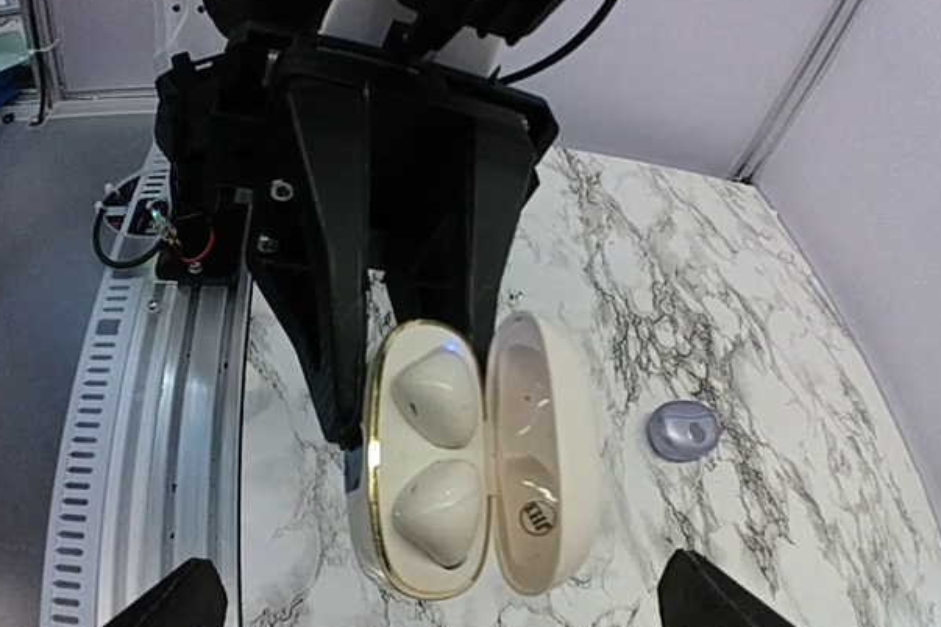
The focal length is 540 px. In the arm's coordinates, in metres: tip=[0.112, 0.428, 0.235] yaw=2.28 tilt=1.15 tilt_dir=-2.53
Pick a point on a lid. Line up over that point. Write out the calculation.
Lid: at (543, 451)
Going straight down, the gripper lands at: (445, 594)
Gap right in the picture ≈ 0.012 m
Gap up in the picture ≈ 0.020 m
Picture right, in the arm's axes = (cos(yaw), sin(yaw)) = (cos(2.28), sin(2.28)) = (-0.651, 0.759)
Picture up, in the arm's axes = (-sin(yaw), cos(yaw)) = (-0.759, -0.651)
Move = gap right × picture right + gap up × picture up = 0.012 × (-0.651, 0.759) + 0.020 × (-0.759, -0.651) = (-0.023, -0.004) m
New position = tip + move = (0.112, 0.428) + (-0.023, -0.004) = (0.089, 0.424) m
Distance to move = √((-0.023)² + (-0.004)²) = 0.023 m
Lined up before the move (within 0.02 m)? 0.023 ≥ 0.02, so no
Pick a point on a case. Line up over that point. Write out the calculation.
Case: at (362, 537)
Going straight down, the gripper lands at: (445, 594)
Gap right in the picture ≈ -0.017 m
Gap up in the picture ≈ 0.009 m
Picture right, in the arm's axes = (cos(yaw), sin(yaw)) = (cos(2.28), sin(2.28)) = (-0.651, 0.759)
Picture up, in the arm's axes = (-sin(yaw), cos(yaw)) = (-0.759, -0.651)
Move = gap right × picture right + gap up × picture up = -0.017 × (-0.651, 0.759) + 0.009 × (-0.759, -0.651) = (0.004, -0.019) m
New position = tip + move = (0.112, 0.428) + (0.004, -0.019) = (0.116, 0.409) m
Distance to move = √(0.004² + (-0.019)²) = 0.019 m
Lined up before the move (within 0.02 m)? 0.019 < 0.02, so yes
